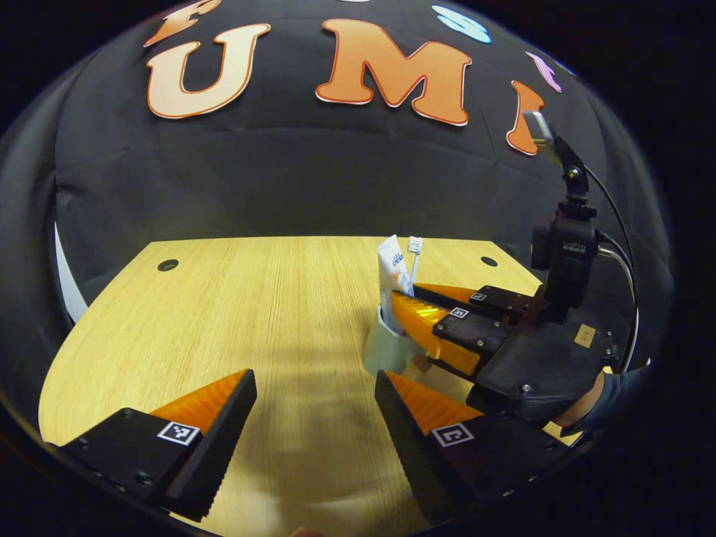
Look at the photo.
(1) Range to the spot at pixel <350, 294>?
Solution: 45.4 centimeters
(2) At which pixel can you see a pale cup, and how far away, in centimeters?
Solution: <381, 347>, 26.7 centimeters
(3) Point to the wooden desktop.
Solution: <258, 313>
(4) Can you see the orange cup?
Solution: no
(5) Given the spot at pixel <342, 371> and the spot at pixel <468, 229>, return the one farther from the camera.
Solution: the spot at pixel <468, 229>
